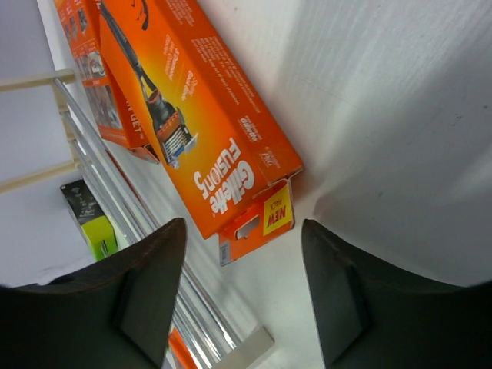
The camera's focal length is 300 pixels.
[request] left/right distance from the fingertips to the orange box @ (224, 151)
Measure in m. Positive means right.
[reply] -0.007
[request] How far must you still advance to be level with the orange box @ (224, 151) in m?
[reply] 0.028
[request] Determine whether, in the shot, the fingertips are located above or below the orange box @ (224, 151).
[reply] below
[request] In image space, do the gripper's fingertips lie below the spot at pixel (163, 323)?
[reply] no
